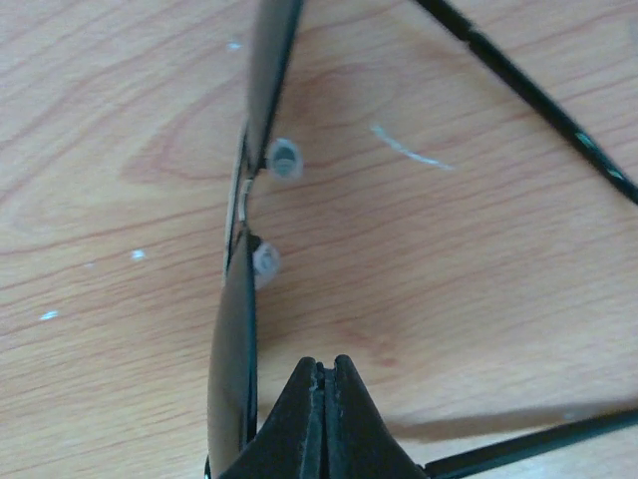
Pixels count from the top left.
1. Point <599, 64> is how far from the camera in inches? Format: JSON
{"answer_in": 4}
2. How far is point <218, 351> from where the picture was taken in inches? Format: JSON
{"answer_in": 4}
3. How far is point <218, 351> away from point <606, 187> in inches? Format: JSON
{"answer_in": 5}
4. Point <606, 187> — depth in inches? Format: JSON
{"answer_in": 4}
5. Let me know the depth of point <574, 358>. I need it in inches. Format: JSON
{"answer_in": 4}
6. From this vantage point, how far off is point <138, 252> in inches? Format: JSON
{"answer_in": 5}
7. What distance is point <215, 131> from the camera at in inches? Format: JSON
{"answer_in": 5}
